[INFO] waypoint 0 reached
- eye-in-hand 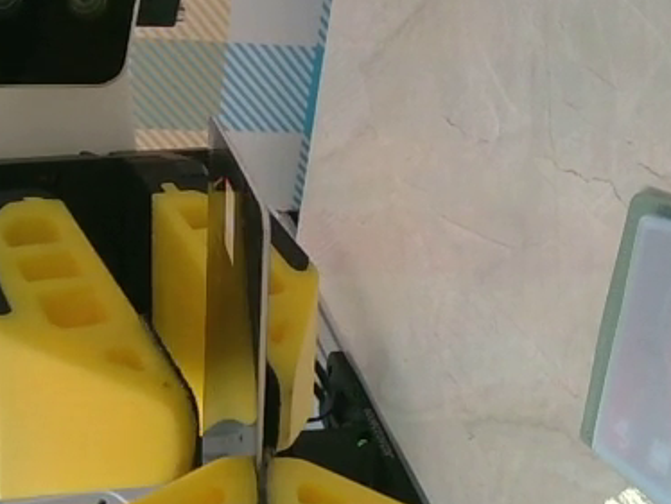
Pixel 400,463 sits 479 millimeters from the camera.
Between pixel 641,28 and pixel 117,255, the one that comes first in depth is pixel 117,255.
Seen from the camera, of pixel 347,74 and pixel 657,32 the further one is pixel 347,74.
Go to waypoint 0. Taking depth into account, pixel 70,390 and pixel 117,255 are 70 millimeters apart.
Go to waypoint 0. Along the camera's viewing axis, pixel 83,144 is 174 millimeters out.
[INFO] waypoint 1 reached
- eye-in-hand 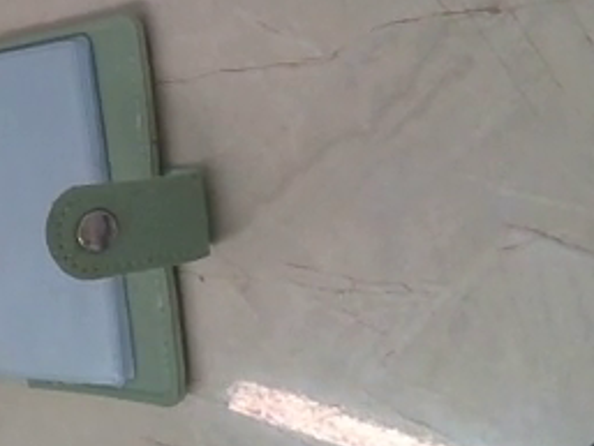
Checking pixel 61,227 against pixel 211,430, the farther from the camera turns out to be pixel 211,430.
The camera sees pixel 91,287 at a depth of 248 millimeters.
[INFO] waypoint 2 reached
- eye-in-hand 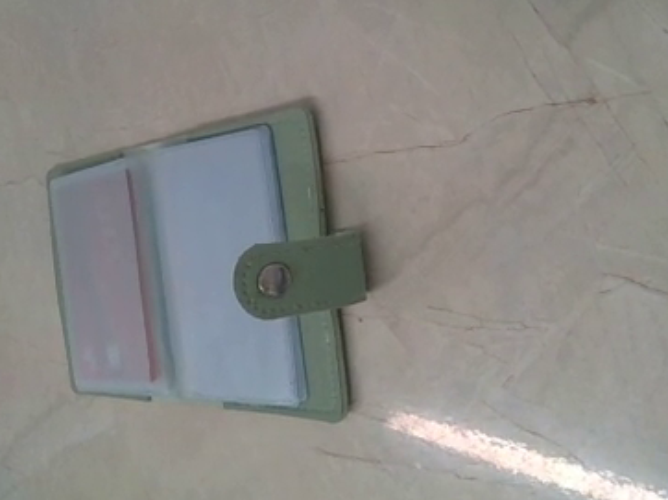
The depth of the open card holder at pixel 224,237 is 260 millimeters.
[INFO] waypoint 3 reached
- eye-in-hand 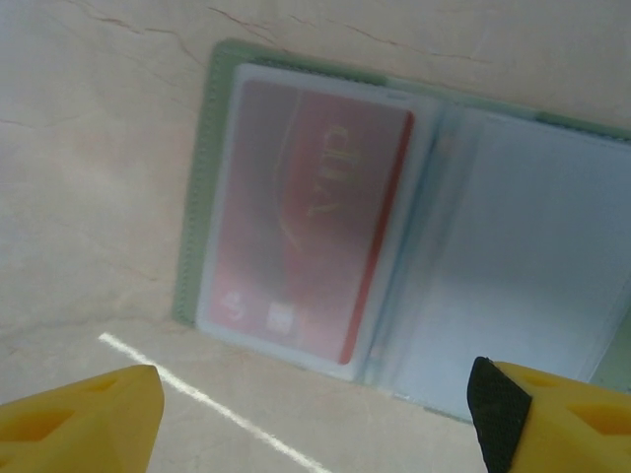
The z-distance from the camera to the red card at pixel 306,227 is 127 millimeters.
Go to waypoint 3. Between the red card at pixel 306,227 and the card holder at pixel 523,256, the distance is 68 millimeters.
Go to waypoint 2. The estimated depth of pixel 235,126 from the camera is 255 millimeters.
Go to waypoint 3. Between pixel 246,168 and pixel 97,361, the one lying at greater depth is pixel 97,361.
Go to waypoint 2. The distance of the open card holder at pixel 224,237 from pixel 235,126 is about 40 millimeters.
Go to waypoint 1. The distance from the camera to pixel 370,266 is 215 millimeters.
